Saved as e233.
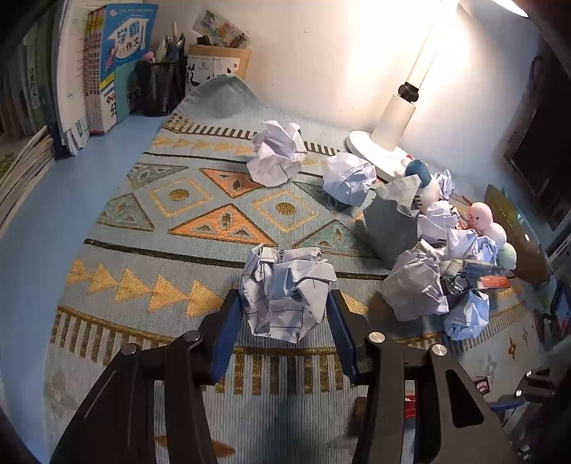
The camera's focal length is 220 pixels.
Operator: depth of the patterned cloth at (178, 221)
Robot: around 16.2 cm
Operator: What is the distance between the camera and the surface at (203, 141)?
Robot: around 24.1 cm
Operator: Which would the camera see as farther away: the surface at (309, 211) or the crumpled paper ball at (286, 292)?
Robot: the surface at (309, 211)
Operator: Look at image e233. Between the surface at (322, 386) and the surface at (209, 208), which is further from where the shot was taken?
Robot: the surface at (209, 208)
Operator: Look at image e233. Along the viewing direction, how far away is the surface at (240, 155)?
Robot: around 23.7 cm
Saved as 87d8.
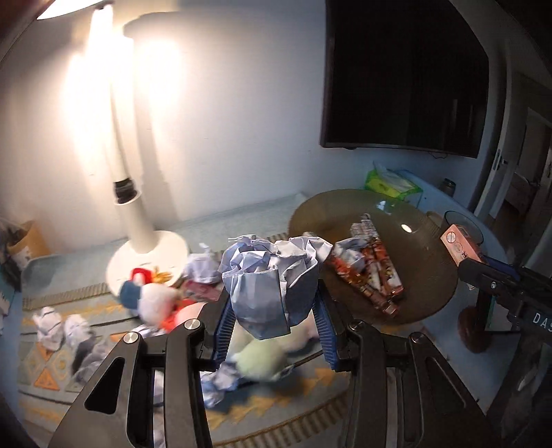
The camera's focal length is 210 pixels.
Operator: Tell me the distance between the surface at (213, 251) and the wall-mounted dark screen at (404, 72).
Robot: around 47.7 cm
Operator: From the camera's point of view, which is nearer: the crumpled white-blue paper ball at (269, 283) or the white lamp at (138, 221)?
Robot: the crumpled white-blue paper ball
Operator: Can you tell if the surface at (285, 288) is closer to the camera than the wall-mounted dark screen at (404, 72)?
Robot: yep
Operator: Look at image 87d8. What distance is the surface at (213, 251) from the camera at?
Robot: around 34.2 cm
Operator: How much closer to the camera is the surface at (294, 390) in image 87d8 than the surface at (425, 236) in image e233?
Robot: 3.6 cm
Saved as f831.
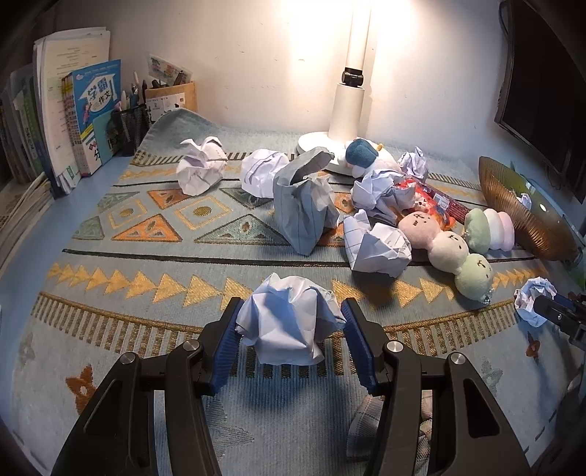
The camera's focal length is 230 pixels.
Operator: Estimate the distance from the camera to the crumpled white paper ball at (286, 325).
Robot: around 9.0 cm
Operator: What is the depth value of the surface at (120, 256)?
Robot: around 16.3 cm
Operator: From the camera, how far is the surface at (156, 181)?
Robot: around 25.5 cm
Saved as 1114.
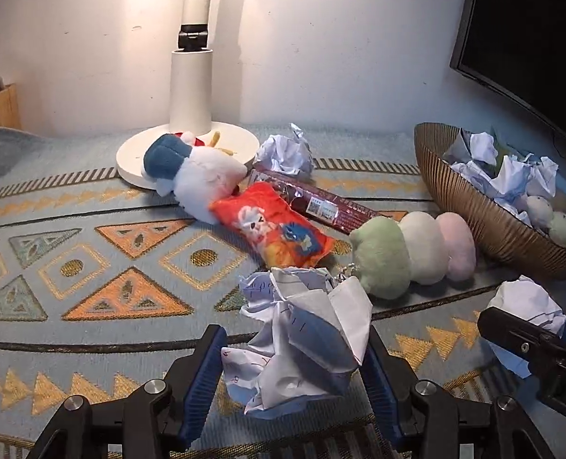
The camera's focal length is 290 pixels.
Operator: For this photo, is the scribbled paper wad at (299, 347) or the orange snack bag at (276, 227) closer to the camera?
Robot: the scribbled paper wad
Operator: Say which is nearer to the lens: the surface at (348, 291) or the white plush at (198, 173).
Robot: the surface at (348, 291)
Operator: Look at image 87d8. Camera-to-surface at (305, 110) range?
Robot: around 35.7 cm
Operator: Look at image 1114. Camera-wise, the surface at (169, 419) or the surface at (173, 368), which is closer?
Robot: the surface at (169, 419)
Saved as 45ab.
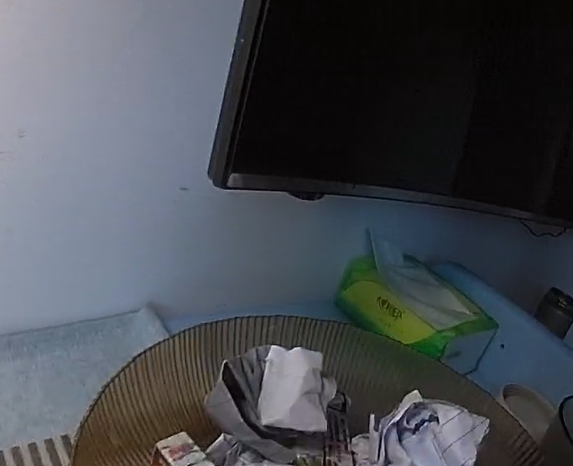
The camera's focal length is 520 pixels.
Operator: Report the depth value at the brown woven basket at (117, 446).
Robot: around 20.8 cm
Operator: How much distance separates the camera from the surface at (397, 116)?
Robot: around 29.9 cm
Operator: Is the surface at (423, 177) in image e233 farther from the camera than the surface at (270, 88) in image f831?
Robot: nope
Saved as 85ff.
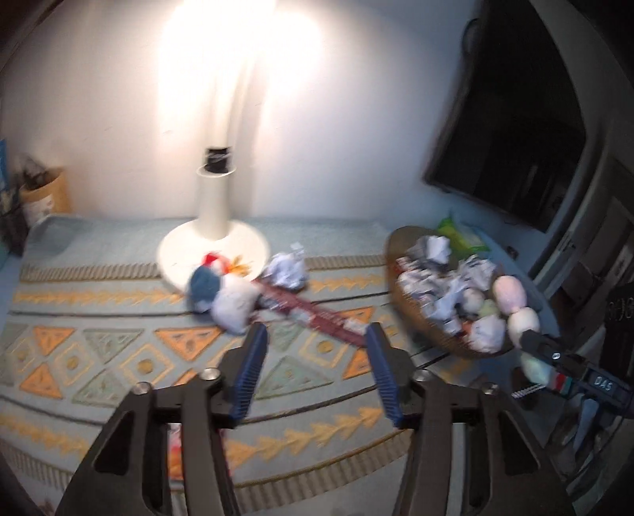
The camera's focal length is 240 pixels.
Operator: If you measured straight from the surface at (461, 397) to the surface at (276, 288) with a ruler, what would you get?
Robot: around 24.2 cm
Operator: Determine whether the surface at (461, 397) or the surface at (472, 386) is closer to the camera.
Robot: the surface at (461, 397)
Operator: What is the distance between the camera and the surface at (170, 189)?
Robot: around 32.3 cm
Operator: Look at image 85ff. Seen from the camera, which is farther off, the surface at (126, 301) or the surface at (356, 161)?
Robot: the surface at (356, 161)
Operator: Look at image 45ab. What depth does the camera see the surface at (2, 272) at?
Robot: around 30.1 cm
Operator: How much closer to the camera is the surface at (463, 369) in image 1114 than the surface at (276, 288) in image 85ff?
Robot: 14.7 cm
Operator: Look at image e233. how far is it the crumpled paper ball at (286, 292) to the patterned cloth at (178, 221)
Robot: around 10.9 cm
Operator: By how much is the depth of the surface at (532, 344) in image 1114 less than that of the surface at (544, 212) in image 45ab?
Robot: 39.2 cm
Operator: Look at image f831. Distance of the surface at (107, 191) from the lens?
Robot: around 23.7 cm
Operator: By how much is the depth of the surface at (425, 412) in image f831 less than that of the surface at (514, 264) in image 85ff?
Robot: 36.4 cm
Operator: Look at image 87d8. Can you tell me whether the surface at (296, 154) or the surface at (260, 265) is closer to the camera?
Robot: the surface at (260, 265)
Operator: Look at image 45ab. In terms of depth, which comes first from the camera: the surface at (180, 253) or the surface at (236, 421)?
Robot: the surface at (236, 421)
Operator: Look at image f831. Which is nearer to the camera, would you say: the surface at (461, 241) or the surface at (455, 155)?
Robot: the surface at (461, 241)
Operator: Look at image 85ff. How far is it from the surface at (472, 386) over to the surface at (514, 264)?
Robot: around 37.8 cm
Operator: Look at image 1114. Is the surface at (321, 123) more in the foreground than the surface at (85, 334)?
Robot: nope
